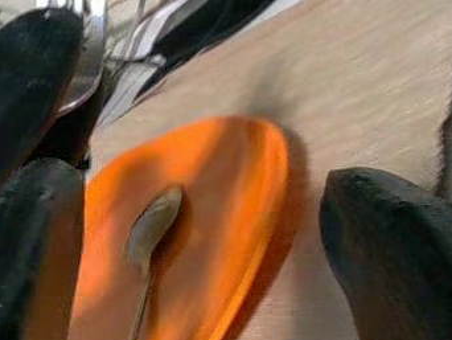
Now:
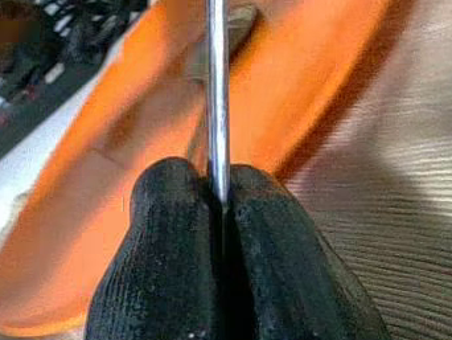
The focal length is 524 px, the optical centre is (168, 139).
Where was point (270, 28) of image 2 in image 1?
[193, 217]
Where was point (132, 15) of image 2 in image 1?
hidden
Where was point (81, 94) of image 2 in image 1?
hidden
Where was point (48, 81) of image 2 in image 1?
out of view
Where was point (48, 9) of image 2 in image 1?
out of view
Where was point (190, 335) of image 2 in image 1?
on the gripper
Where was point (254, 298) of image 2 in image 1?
on the gripper
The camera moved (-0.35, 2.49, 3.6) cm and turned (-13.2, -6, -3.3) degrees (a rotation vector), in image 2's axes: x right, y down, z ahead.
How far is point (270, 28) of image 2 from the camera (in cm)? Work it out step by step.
Match in image 1: (193, 217)
Lens distortion: small
Without the rotation = (193, 217) rotated by (13.2, 6, 3.3) degrees = (247, 99)
Shift in y = 99 - 28 = 71 px
Pixels from centre = 99 - 139 = -40 px
Depth = (focal length * move down - pixels from centre * move ahead) / shift = (524 * 2.49 - (-40) * 3.6) / 71 = (1304.76 - (-144)) / 71 = 1448.76 / 71 = 20.4 cm
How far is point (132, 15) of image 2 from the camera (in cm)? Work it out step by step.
Match in image 1: hidden, so can't triangulate
Estimated depth: about 47.8 cm
